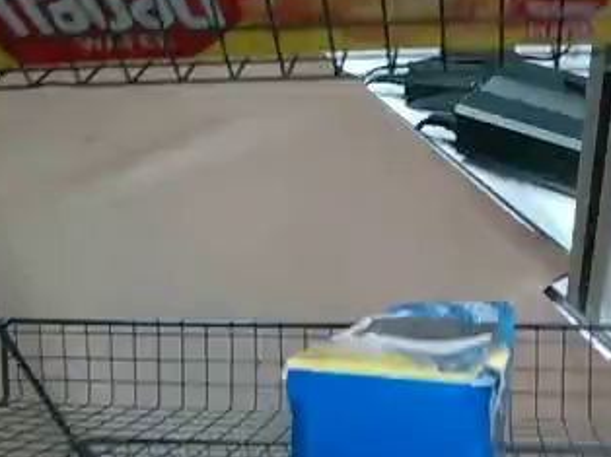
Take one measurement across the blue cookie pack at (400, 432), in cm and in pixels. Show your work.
Physical span ≈ 5.4 cm
Opposite edges: (293, 430), (499, 435)
Span in pixels = √((499 - 293)² + (435 - 430)²) = 206 px
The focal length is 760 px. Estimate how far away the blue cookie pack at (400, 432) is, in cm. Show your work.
Distance = focal length × physical span / span in pixels = 760 × 5.4 / 206 = 19.9 cm
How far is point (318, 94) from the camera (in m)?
0.862
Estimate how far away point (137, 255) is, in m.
0.678
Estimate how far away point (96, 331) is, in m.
0.615
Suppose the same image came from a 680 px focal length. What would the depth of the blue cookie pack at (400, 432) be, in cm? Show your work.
Distance = focal length × physical span / span in pixels = 680 × 5.4 / 206 = 17.8 cm
